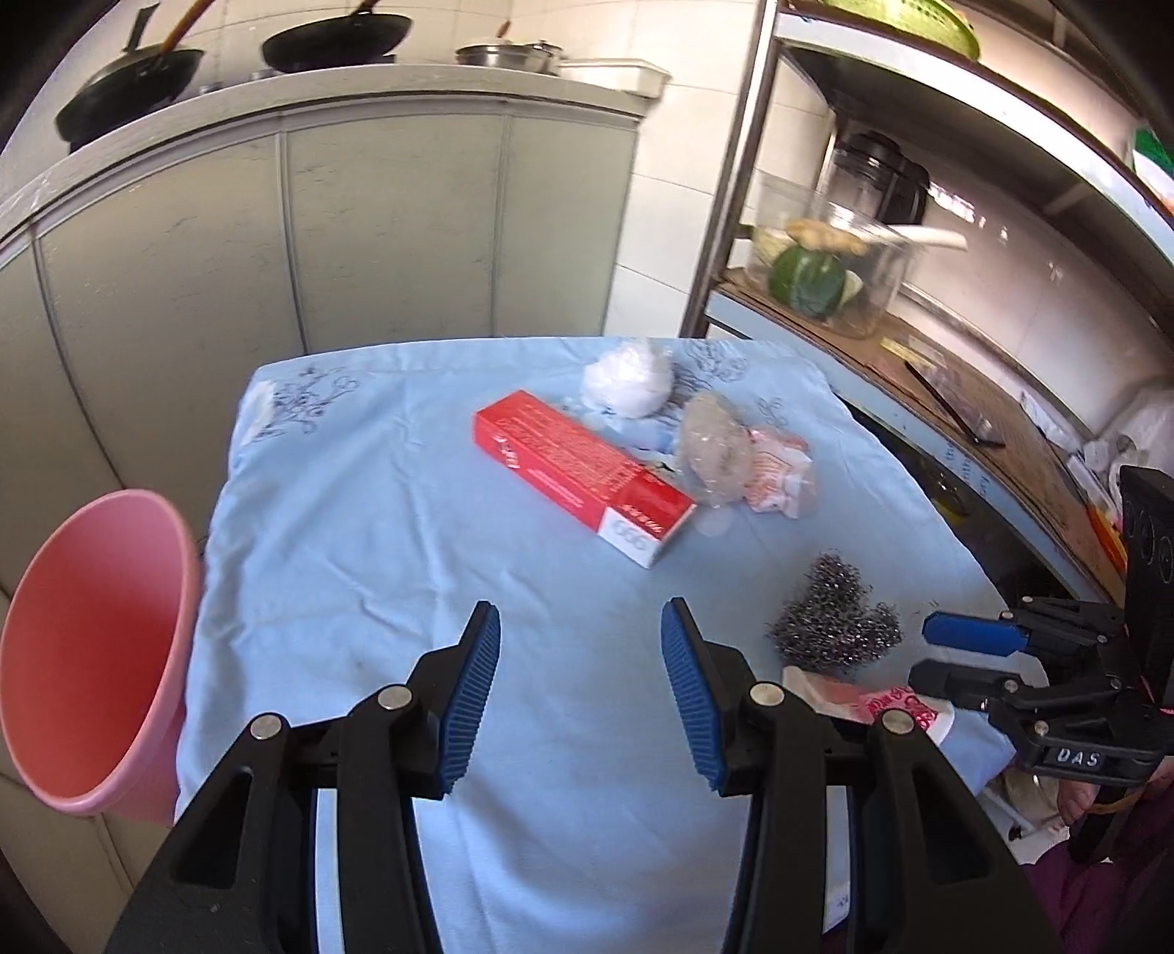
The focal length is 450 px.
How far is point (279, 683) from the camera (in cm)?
15.9
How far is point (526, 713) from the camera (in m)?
0.176
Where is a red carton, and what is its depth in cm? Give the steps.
Pixel: (582, 473)
Opposite edges: (556, 504), (601, 439)
Apparent size = √((601 − 556)² + (504 − 439)²) = 79 px
True size ≈ 4.7 cm
Depth = focal length × true size / apparent size = 450 × 4.7 / 79 = 26.8 cm
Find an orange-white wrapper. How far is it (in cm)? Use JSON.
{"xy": [779, 472], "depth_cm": 25.4}
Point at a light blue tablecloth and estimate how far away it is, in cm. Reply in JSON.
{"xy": [382, 529], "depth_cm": 23.0}
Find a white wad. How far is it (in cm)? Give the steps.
Pixel: (630, 378)
Opposite edges: (582, 379), (674, 379)
Apparent size = 674 − 582 = 92 px
True size ≈ 6.6 cm
Depth = focal length × true size / apparent size = 450 × 6.6 / 92 = 32.3 cm
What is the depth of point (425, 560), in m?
0.223
